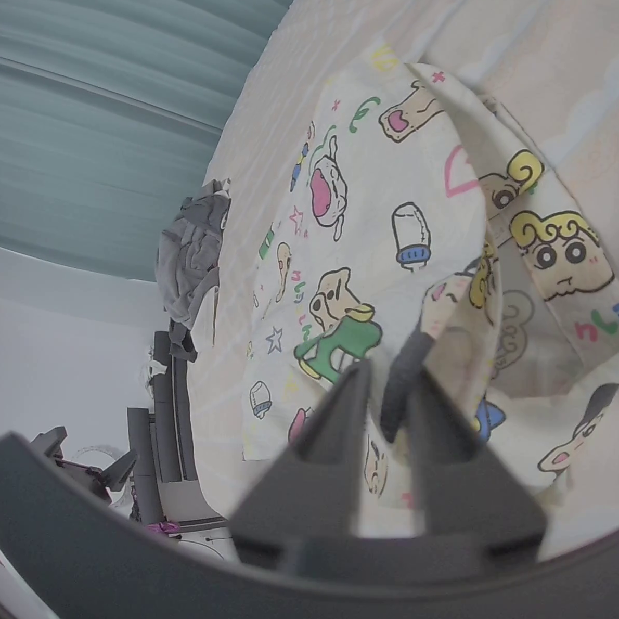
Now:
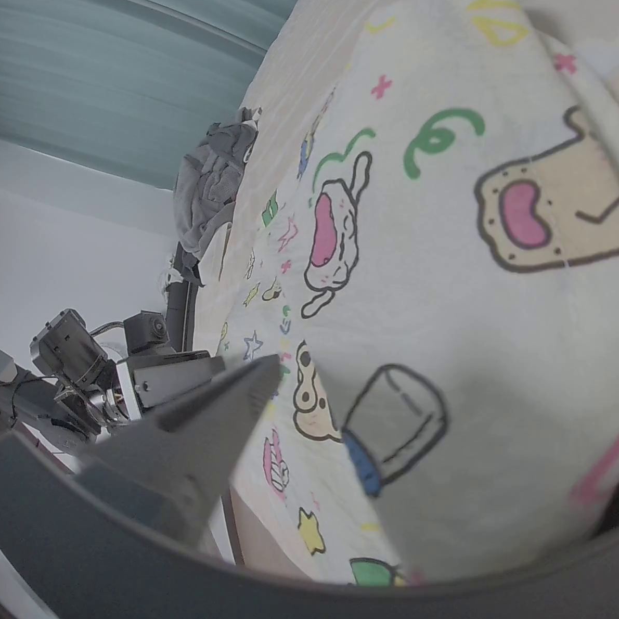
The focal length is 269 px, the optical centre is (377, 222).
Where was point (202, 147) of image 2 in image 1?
[178, 221]
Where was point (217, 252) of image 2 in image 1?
[208, 317]
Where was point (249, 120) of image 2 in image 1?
[220, 191]
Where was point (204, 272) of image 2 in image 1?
[197, 339]
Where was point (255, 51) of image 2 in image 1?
[210, 131]
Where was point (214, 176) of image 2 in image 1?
[194, 246]
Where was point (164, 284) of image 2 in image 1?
[146, 377]
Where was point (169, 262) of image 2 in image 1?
[148, 355]
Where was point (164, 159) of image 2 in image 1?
[131, 248]
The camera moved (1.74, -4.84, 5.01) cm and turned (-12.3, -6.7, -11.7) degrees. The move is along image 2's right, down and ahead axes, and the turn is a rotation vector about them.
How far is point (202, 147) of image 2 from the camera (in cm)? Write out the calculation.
In image 1: (178, 221)
Lens distortion: too large to triangulate
Depth ≈ 59.9 cm
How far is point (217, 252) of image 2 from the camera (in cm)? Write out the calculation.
In image 1: (208, 317)
Lens distortion: too large to triangulate
Depth ≈ 52.3 cm
